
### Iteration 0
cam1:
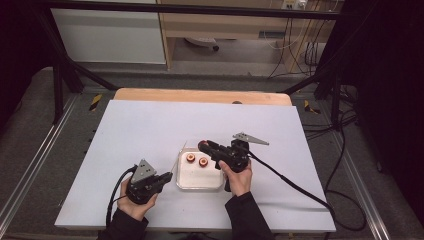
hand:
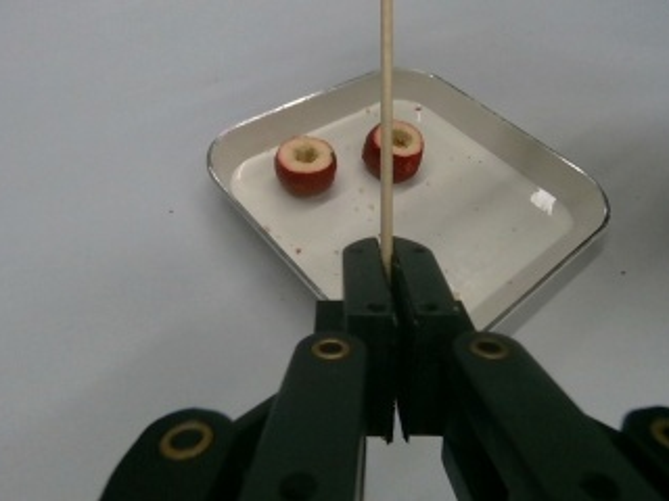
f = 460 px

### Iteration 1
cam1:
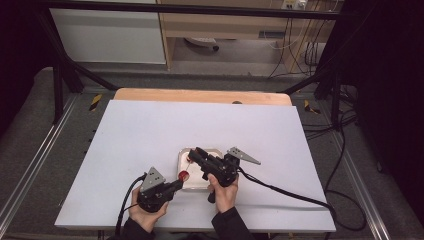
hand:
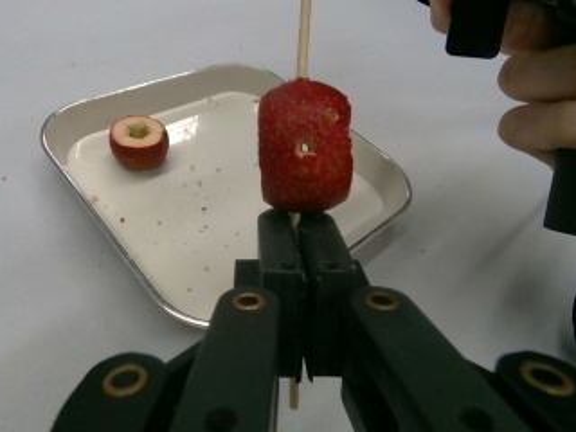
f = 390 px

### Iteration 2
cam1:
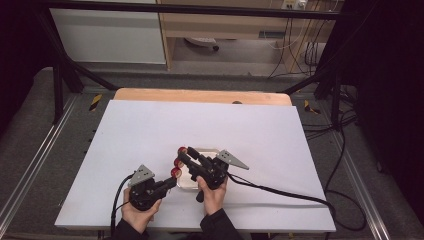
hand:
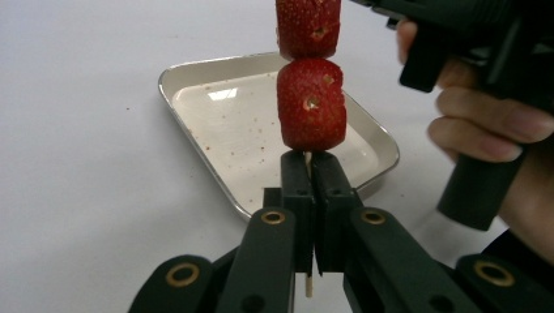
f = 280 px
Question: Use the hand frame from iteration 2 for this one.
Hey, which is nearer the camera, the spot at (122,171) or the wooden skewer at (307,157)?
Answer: The wooden skewer at (307,157).

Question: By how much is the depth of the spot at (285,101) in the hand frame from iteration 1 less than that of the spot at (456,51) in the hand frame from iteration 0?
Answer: 24 cm.

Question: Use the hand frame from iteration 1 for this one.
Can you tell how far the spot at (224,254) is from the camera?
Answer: Around 17 cm.

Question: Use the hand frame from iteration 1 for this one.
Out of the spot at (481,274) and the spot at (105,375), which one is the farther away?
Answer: The spot at (481,274).

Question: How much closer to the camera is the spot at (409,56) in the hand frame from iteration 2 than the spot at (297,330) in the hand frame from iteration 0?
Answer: 3 cm.

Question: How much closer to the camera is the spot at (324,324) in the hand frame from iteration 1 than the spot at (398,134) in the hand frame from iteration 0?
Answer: 15 cm.

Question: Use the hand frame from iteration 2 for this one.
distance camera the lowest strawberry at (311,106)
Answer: Around 9 cm.

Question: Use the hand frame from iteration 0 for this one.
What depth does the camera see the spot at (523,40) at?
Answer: Around 35 cm.

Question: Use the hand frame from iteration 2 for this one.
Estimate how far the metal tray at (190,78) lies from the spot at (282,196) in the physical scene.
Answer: Around 18 cm.

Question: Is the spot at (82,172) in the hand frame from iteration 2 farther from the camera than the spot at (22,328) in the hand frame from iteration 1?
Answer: Yes.

